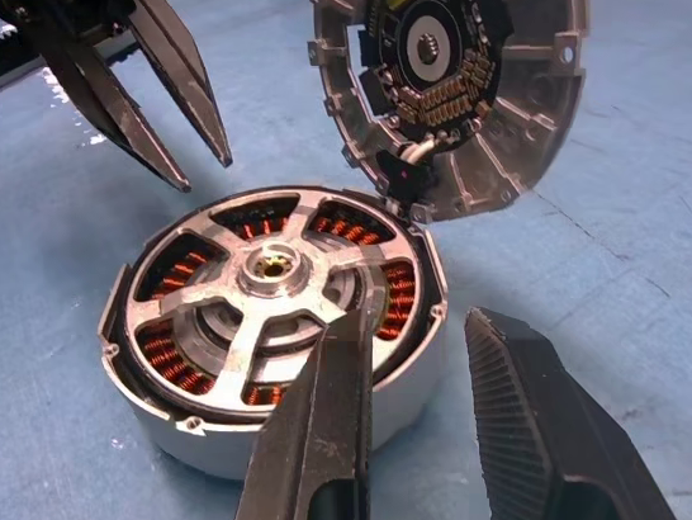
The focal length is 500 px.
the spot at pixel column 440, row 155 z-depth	5.7 in
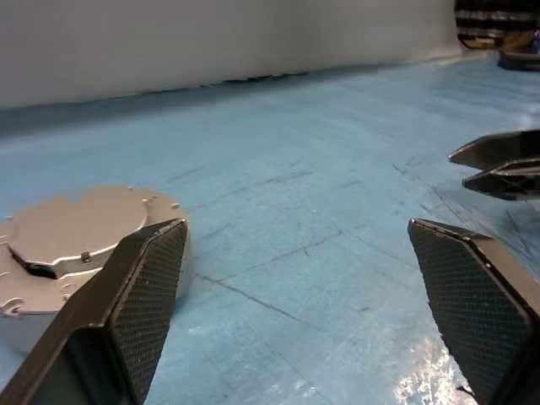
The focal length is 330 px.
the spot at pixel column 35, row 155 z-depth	13.1 in
